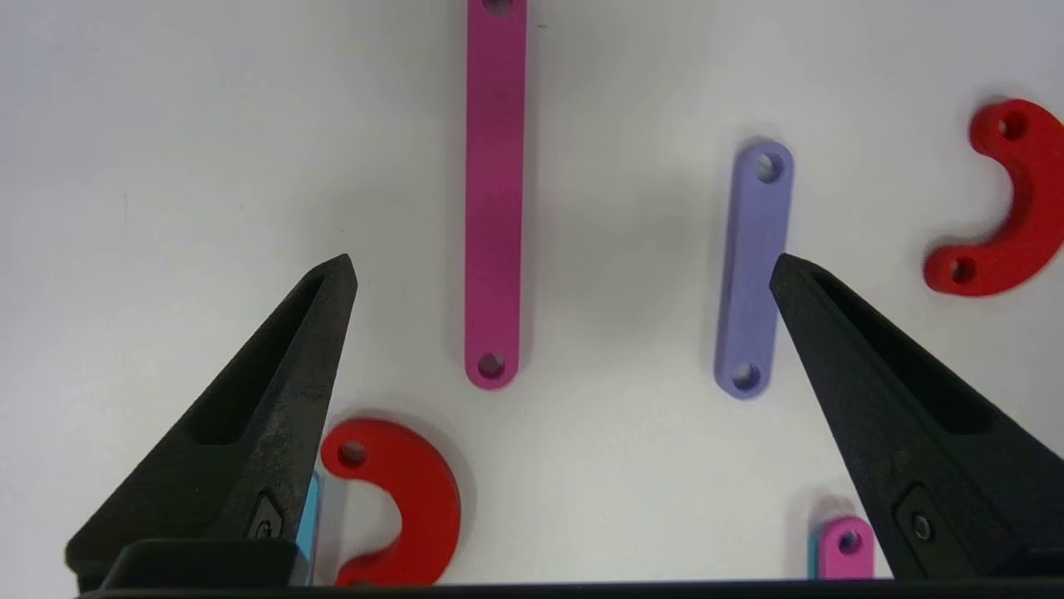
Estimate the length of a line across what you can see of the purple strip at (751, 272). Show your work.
True size ≈ 8.9 cm
Edge pixels: (737, 398), (767, 138)
Size in the image = sqrt((767 - 737)^2 + (398 - 138)^2) = 262 px
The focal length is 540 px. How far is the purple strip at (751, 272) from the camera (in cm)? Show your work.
Depth = focal length * true size / size in the image = 540 * 8.9 / 262 = 18.3 cm
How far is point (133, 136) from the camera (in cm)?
16.7
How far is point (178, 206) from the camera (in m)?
0.170
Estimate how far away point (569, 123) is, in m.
0.177
